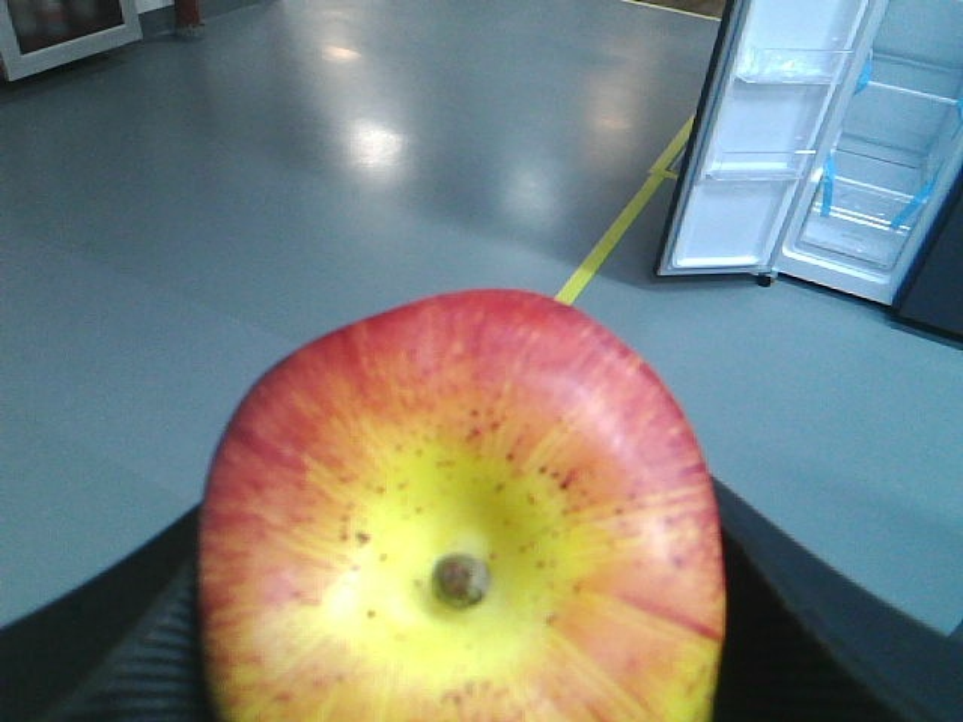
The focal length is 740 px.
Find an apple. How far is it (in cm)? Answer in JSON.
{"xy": [459, 515], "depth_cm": 9.0}
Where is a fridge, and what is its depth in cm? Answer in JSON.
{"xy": [823, 158], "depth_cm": 210.7}
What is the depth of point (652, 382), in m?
0.096
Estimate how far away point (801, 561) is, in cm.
9.1
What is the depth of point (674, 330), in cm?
212.8
